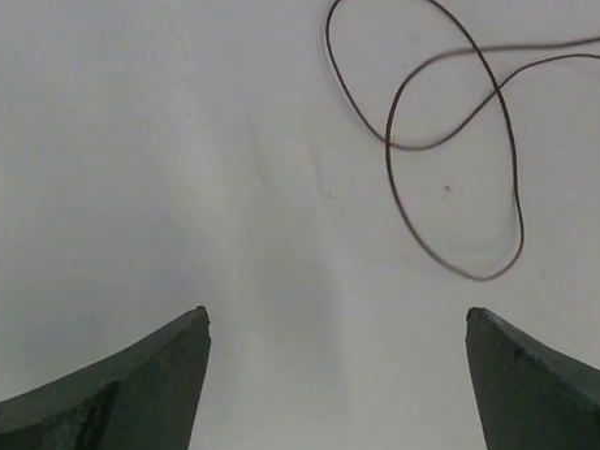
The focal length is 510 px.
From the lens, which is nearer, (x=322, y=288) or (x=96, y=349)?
(x=96, y=349)

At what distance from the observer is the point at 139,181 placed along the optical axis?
23.6cm

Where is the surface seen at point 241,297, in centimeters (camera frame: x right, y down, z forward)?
(-2.7, 3.4, 23.9)

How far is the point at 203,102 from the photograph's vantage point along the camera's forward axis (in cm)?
25.0

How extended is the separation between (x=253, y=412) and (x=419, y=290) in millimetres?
105

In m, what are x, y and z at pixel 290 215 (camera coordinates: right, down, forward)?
(-0.004, -0.004, 0.252)

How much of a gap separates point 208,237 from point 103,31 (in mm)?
104

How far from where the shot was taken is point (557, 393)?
83 mm

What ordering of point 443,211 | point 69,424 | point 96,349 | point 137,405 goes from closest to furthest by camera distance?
point 69,424 < point 137,405 < point 96,349 < point 443,211

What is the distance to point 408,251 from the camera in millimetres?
267

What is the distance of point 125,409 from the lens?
93mm

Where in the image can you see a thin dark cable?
[490,89]

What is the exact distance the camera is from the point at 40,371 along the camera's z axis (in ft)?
0.70

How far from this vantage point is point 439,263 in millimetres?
271

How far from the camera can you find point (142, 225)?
23.3cm

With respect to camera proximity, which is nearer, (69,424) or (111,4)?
(69,424)

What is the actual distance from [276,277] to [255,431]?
7.2 centimetres

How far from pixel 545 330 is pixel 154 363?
0.25 metres
